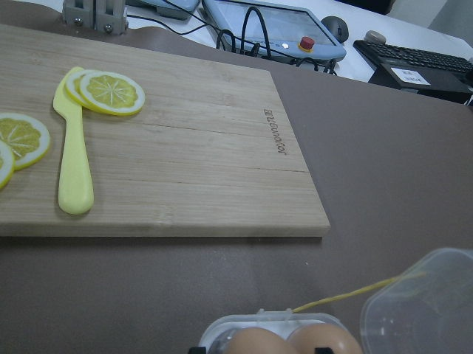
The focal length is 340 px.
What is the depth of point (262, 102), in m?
0.396
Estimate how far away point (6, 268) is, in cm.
21.4
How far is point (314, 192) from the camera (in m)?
0.323
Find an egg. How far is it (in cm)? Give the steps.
Location: (321, 335)
Edges: (287, 338), (355, 338)
Size in the image = 355 − 287 = 68 px
Physical size ≈ 3.8 cm
Distance = focal length × physical size ÷ size in the image = 340 × 3.8 ÷ 68 = 19.0 cm
